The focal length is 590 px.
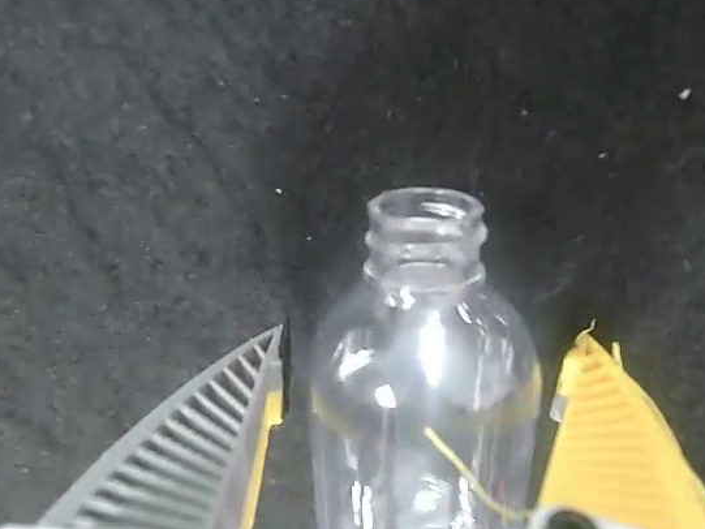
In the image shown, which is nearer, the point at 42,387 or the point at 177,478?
the point at 177,478

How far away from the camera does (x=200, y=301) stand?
14.0cm

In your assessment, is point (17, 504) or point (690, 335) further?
point (17, 504)

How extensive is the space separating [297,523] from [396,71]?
0.387ft

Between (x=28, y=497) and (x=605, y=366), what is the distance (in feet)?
0.559

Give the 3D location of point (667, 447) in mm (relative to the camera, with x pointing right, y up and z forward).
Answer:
(49, -28, 92)

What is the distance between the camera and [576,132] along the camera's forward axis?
0.359ft

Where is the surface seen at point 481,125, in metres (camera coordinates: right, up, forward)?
(0.024, 0.026, 0.112)

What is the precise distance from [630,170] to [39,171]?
126 mm

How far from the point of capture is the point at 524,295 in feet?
0.401

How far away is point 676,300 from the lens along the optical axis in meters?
0.117

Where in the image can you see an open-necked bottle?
(421, 391)

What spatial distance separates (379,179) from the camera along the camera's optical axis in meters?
0.120

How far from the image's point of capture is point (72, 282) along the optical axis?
0.481 feet

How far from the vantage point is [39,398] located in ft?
0.540

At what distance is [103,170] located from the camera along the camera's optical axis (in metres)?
0.133

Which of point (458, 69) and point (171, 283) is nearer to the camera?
point (458, 69)

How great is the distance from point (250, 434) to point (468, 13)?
0.083m
